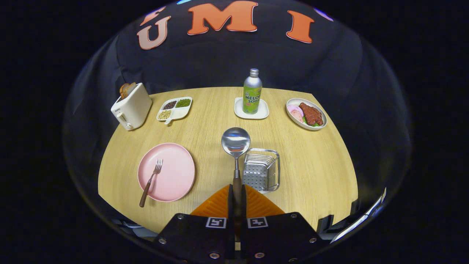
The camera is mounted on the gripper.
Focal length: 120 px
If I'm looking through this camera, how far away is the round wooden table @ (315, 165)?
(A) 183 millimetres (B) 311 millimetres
(B) 311 millimetres

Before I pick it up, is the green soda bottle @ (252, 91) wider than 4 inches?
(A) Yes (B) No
(B) No

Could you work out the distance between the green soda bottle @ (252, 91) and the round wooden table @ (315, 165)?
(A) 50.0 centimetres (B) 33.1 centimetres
(B) 33.1 centimetres

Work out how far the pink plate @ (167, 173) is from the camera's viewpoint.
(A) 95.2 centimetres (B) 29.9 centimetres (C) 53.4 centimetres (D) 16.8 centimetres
(B) 29.9 centimetres

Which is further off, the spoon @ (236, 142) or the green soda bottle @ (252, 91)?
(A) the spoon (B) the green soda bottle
(B) the green soda bottle

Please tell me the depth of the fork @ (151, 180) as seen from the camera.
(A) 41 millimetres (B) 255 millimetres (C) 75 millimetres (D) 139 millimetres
(B) 255 millimetres

